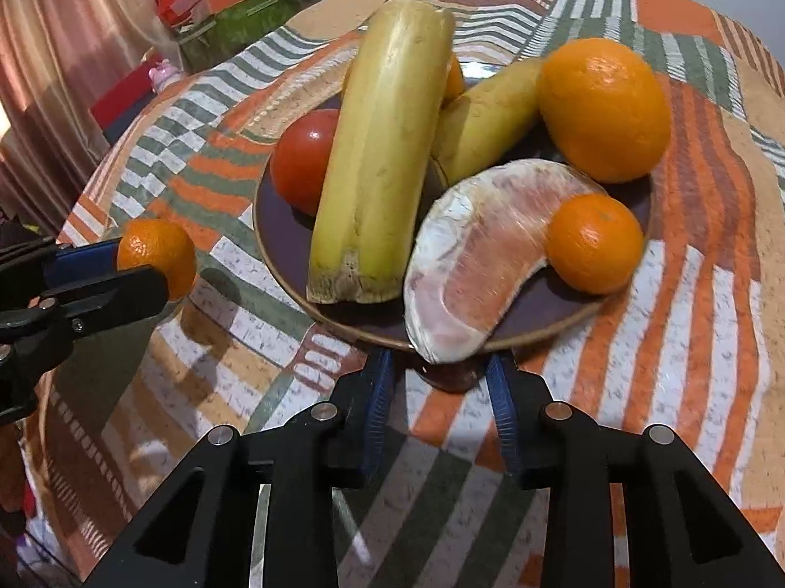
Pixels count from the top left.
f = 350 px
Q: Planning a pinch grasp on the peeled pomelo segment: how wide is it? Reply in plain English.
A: I'd say 1.6 in.
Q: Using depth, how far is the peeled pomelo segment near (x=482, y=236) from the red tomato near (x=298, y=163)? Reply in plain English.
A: Approximately 3.0 in.
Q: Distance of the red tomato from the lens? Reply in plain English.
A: 4.9 in.
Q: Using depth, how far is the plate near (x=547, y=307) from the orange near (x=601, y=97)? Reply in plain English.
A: Around 3.2 in, point to point.
